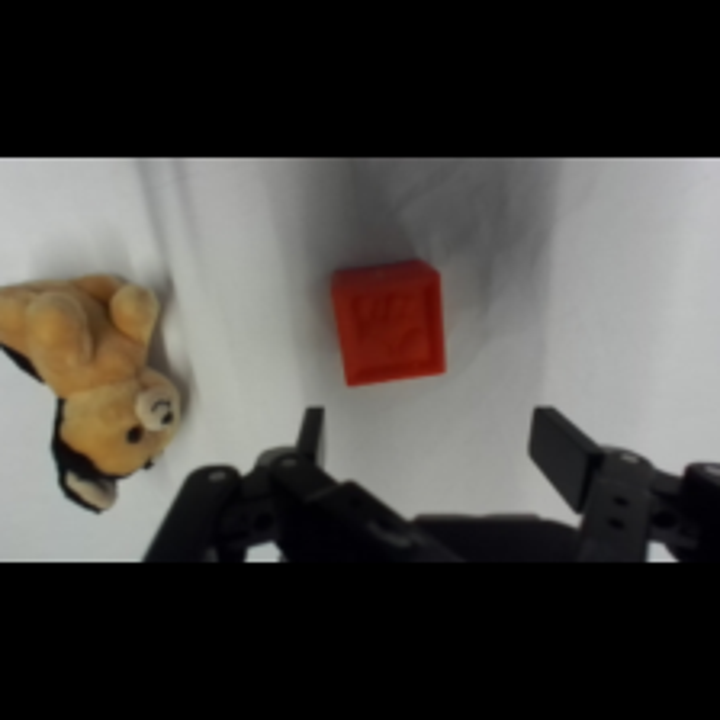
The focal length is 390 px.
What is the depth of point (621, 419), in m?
0.276
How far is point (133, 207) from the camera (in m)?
0.227
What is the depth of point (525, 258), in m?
0.237
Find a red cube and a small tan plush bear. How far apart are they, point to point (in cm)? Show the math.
Red cube: at (387, 323), depth ≈ 20.1 cm
Small tan plush bear: at (94, 377), depth ≈ 20.8 cm
Difference in the image plane ≈ 15.9 cm
Depth difference = 20.8 − 20.1 = 0.7 cm
Straight-line distance = √(difference in the image plane² + depth difference²) = √(15.9² + 0.7²) = 15.9 cm
